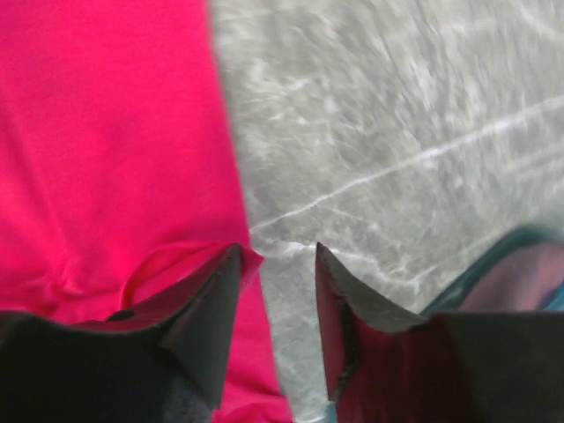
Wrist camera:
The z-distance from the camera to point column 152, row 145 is 16.4 cm.
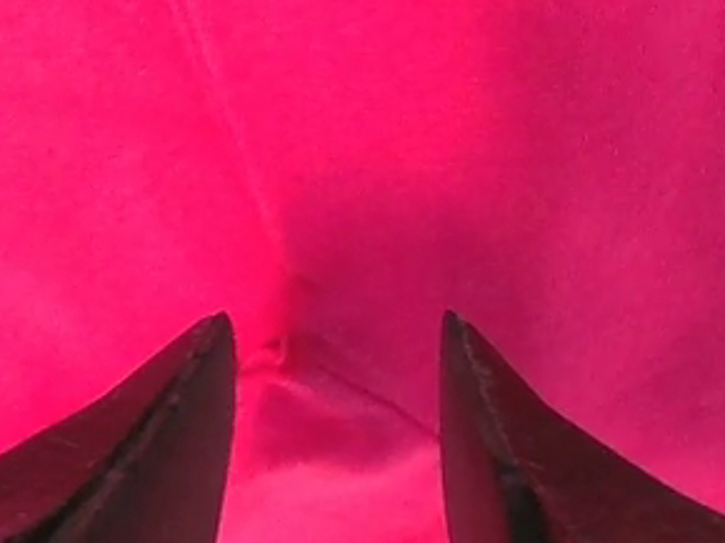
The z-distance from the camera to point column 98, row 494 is 8.4 cm.
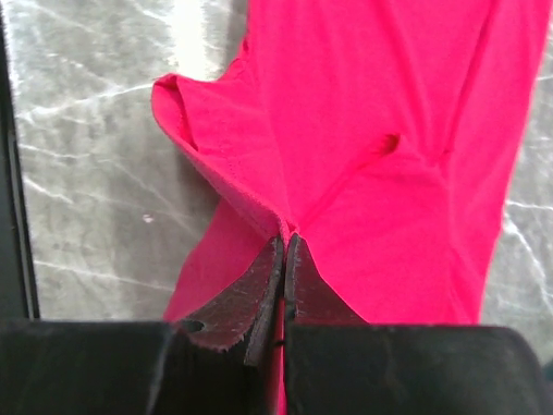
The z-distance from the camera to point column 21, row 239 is 28.1 cm.
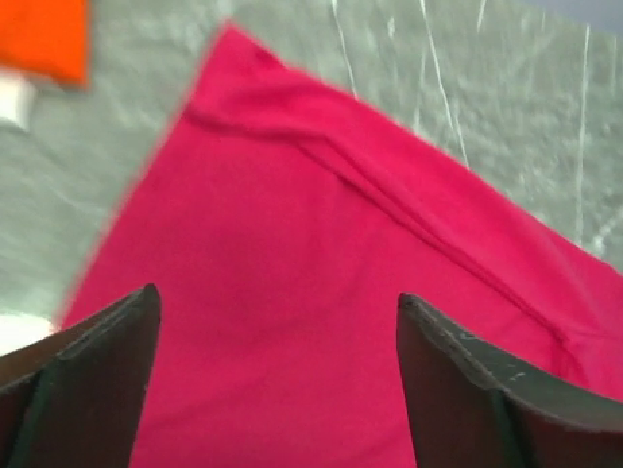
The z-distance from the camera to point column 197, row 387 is 33.0 cm.
